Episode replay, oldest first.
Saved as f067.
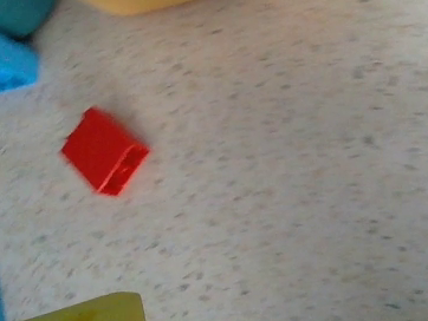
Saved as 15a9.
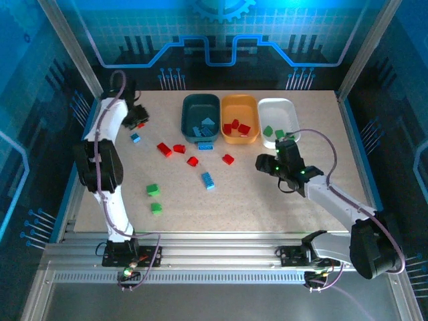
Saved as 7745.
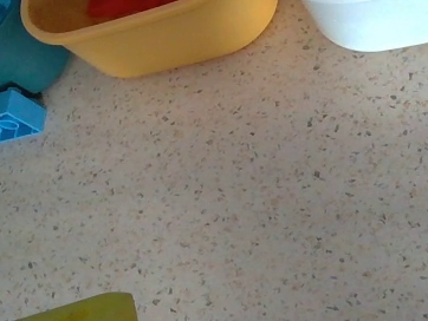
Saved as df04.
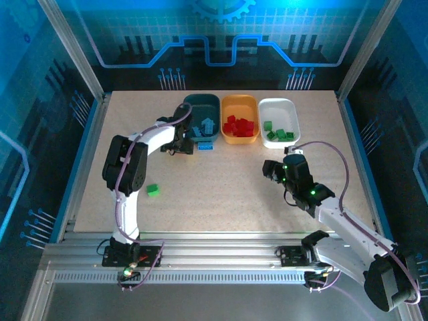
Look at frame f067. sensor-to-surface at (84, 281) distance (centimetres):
25.6
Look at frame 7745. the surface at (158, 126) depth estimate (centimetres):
30.6
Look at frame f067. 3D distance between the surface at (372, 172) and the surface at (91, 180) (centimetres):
14.0
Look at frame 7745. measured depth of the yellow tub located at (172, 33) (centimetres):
26.8
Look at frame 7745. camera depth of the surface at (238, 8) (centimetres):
25.8
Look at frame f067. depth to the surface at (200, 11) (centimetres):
25.2
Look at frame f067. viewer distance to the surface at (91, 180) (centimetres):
24.6
